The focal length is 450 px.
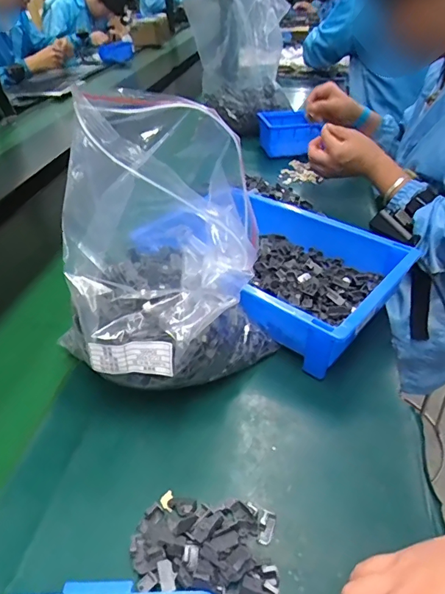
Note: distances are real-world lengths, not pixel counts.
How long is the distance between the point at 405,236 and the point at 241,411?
411 mm

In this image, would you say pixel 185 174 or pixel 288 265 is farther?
pixel 288 265

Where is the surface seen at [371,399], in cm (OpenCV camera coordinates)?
(15.4, 10.6, 46.2)

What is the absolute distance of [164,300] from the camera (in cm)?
40.5

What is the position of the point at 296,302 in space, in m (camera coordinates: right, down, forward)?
(0.084, 0.006, 0.510)

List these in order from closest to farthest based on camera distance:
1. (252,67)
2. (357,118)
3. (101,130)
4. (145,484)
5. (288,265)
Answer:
(101,130) < (145,484) < (288,265) < (357,118) < (252,67)

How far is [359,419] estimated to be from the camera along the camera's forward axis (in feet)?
1.46

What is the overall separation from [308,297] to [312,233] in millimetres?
154

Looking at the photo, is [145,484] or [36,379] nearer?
[145,484]

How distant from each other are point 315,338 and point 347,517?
0.16 metres

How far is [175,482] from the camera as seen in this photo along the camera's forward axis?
1.227ft

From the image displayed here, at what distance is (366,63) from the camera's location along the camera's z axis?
1319mm

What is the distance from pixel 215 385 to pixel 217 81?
0.93m

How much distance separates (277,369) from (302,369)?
27 millimetres

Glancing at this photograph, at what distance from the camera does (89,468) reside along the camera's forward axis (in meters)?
0.39

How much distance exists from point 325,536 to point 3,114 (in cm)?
144.7

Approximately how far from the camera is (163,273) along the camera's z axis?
45.3cm

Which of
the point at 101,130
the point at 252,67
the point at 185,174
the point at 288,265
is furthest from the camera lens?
the point at 252,67

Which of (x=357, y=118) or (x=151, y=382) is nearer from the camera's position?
(x=151, y=382)

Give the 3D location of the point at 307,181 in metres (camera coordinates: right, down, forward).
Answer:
(0.175, -0.238, 0.921)

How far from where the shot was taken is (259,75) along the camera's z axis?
1.10 meters

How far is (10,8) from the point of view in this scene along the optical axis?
176.1 cm

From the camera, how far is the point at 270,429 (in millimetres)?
425
